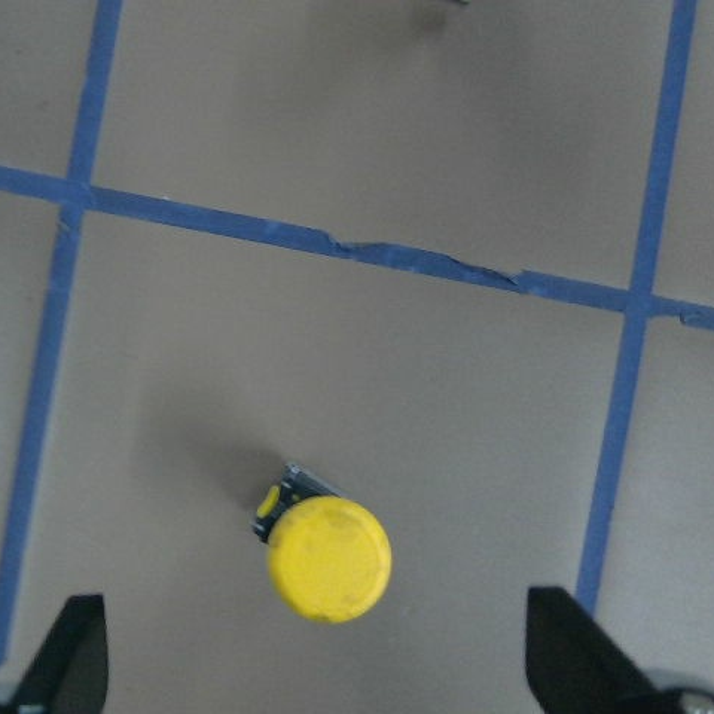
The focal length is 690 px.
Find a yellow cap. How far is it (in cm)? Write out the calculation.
Position in the image: (327, 557)
Endpoints: (329, 496), (329, 621)
Size in pixels = 621 - 496 = 125 px
True size ≈ 3.8 cm
Distance = focal length * true size / size in pixels = 690 * 3.8 / 125 = 21.0 cm
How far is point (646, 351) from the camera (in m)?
0.290
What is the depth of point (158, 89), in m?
0.284
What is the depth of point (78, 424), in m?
0.285
